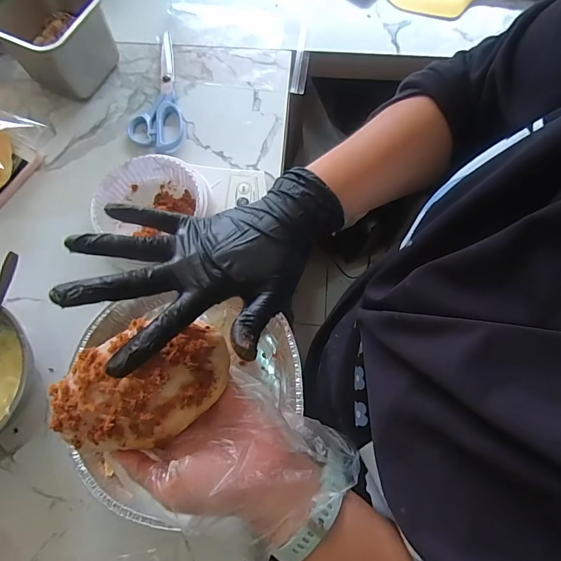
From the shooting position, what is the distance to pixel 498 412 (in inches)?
5.55

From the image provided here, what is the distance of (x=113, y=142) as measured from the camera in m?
0.49

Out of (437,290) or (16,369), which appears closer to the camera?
(437,290)

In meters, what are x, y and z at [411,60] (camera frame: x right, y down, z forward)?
(0.183, -0.307, 0.540)

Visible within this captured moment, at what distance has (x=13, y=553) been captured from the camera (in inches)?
13.68

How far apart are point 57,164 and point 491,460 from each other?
21.27 inches

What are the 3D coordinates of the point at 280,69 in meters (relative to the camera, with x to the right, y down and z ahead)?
(0.000, -0.289, 0.530)

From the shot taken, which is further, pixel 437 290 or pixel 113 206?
pixel 113 206

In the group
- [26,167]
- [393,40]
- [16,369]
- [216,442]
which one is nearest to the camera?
[216,442]

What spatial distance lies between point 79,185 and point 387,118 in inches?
14.87

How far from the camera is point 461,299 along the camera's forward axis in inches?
6.75

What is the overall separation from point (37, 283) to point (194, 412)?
28.5 centimetres

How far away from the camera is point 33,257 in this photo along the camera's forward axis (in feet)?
1.47

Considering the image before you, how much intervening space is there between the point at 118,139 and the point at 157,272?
0.33 meters

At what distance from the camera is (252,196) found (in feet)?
1.46

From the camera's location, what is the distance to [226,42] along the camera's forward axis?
549mm

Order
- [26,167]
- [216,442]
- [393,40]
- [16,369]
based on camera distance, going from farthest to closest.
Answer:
[393,40] → [26,167] → [16,369] → [216,442]

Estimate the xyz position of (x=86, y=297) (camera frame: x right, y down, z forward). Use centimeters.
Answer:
(-11.3, 1.0, 22.4)

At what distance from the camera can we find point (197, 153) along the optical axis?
487 millimetres

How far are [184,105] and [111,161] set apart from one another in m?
0.12

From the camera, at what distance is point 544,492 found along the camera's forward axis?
0.13 m

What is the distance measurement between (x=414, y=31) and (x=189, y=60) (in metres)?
0.32

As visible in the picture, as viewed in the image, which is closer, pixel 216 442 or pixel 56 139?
pixel 216 442
